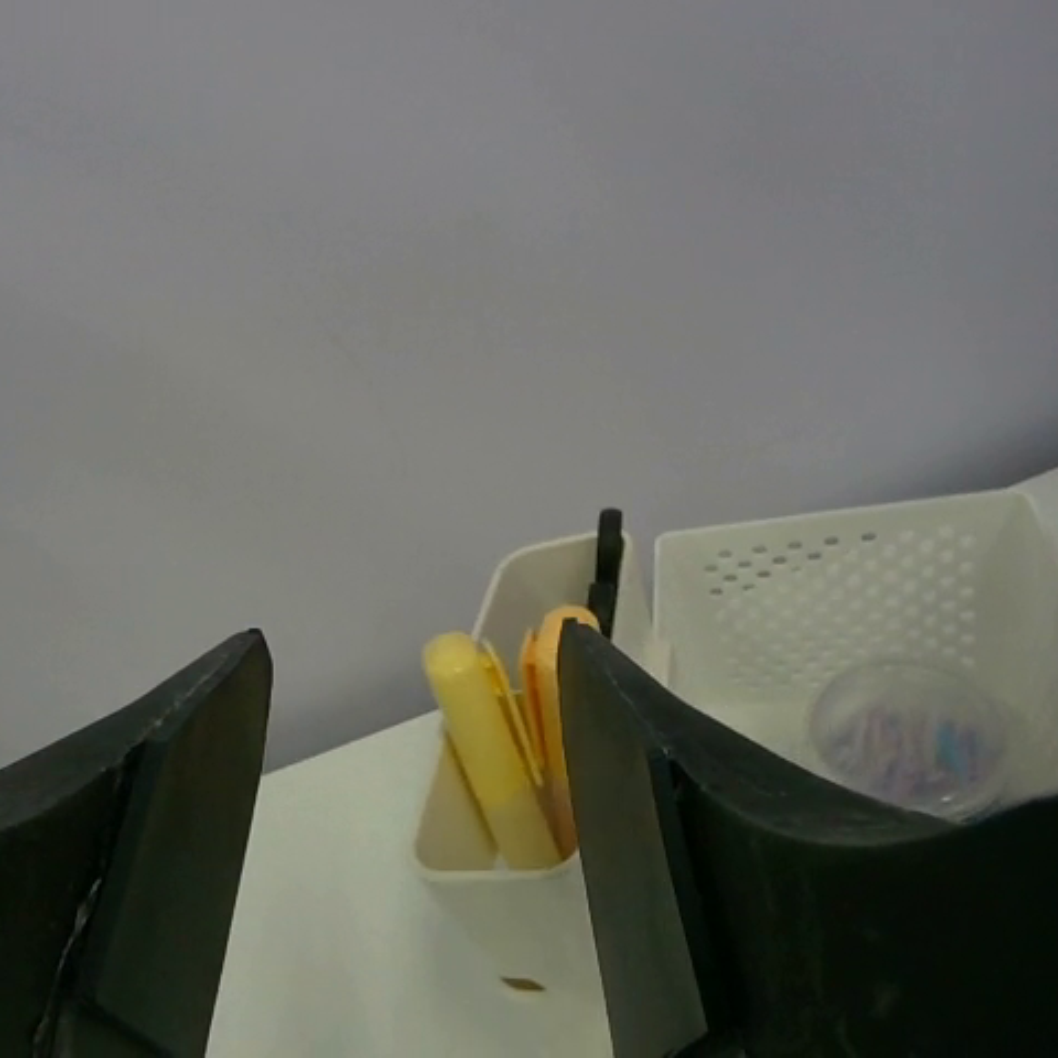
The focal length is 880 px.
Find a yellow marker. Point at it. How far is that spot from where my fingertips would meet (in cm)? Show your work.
Where the fingertips would meet: pixel (412, 648), depth ≈ 14.9 cm
Yellow marker: pixel (466, 673), depth ≈ 20.9 cm
Forward = object depth - fingertip depth = 20.9 - 14.9 = 6.0 cm
Right of the fingertips ≈ 1.1 cm
Down from the fingertips ≈ 1.4 cm
Distance = √(forward² + right² + down²) = √(6.0² + 1.1² + 1.4²) = 6.3 cm
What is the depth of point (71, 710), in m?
0.42
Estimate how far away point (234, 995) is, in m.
0.35
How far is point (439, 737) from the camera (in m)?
0.23
